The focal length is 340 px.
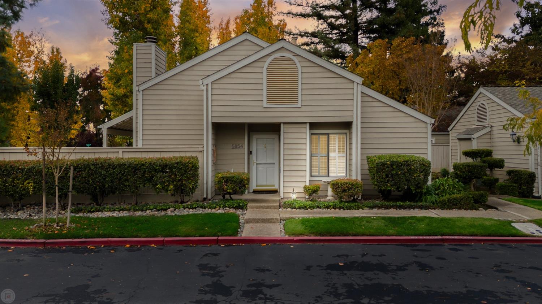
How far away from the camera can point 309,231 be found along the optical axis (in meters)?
7.94

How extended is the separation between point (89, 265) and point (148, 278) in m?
1.46

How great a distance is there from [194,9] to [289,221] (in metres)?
23.8

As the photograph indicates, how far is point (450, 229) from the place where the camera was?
8.10m

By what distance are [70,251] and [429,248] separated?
744 cm

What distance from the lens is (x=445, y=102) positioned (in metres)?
27.0

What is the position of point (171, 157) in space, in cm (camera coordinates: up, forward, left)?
(-17, 1105, 324)

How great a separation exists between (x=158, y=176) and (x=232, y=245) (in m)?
3.98

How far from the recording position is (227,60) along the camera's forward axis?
13594mm

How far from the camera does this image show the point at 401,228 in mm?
8273

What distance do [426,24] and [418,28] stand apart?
280cm

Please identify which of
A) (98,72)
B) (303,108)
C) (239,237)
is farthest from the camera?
(98,72)

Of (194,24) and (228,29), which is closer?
(194,24)

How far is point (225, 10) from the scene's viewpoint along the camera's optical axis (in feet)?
106

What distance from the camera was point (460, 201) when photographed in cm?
1056

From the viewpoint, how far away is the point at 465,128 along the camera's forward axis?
18.2 m

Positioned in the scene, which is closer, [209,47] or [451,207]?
[451,207]

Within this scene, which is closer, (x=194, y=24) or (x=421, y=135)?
(x=421, y=135)

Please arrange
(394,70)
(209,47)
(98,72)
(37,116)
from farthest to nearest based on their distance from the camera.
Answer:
(98,72)
(209,47)
(394,70)
(37,116)

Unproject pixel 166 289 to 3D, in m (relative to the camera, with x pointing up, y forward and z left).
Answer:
(-2.01, 5.00, 1.53)

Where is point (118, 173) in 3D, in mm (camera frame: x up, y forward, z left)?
(-642, 10180, 4561)

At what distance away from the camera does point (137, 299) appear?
464 cm

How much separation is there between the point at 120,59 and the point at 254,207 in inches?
686
